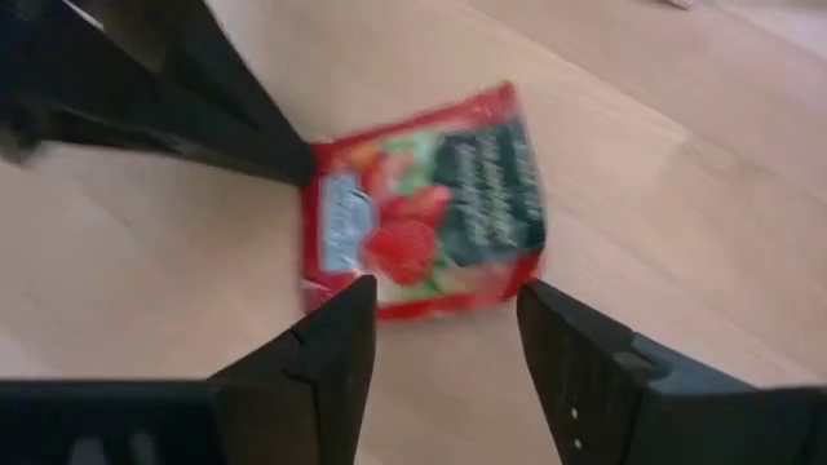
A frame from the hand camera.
Q1. width of the red strawberry sachet?
A1. 3.0 inches.

